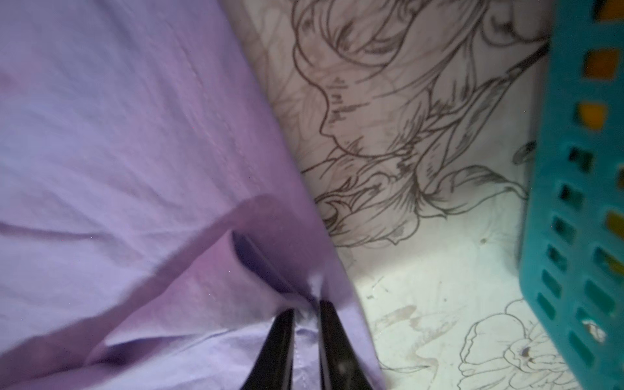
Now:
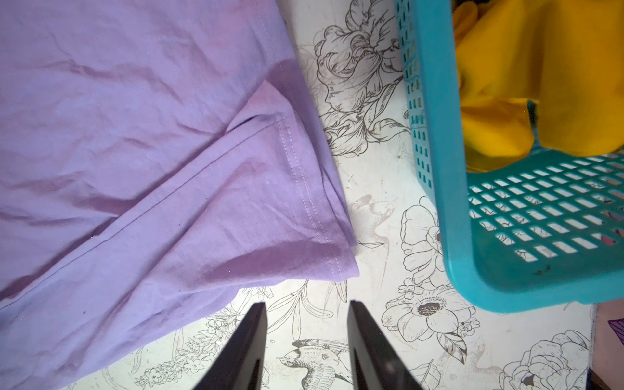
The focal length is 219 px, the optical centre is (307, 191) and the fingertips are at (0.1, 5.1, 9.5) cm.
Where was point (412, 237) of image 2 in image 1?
[481, 355]
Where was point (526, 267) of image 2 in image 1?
out of view
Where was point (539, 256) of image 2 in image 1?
out of view
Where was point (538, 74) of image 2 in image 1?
out of view
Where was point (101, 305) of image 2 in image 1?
out of view
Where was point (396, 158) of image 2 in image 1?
[477, 243]
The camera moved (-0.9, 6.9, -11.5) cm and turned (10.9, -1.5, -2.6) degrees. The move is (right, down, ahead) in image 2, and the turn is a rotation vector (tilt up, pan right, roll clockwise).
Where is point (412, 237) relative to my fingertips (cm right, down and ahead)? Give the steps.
Same point in image 1: (481, 355)
Lens distortion: small
With the camera's turn undone = (481, 355) rotated by (-10.9, 1.5, 2.6) degrees = (516, 448)
Shift in y = 448 - 237 = 211 px
Pixels from centre = 448 - 191 = 257 px
Depth = (focal length * move down - pixels from centre * move ahead) / shift = (219 * 6.9 - 257 * (-11.5)) / 211 = (1511.1 - (-2955.5)) / 211 = 4466.6 / 211 = 21.2 cm
Right of the camera ≈ 10.2 cm
Down from the camera ≈ 4.2 cm
From the fingertips = (right, down, depth) - fingertips = (10.2, 4.2, 21.2) - (0.1, 5.1, 9.5) = (10.1, -0.9, 11.7) cm
Between the fingers? no
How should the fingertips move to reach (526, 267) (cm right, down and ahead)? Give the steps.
Same point in image 1: out of view, so can't triangulate
Estimated depth ≈ 11.9 cm
Right of the camera ≈ 11.9 cm
Down from the camera ≈ 3.9 cm
From the fingertips = (right, down, depth) - fingertips = (11.9, 3.9, 11.9) - (0.1, 5.1, 9.5) = (11.8, -1.2, 2.4) cm
Between the fingers? no
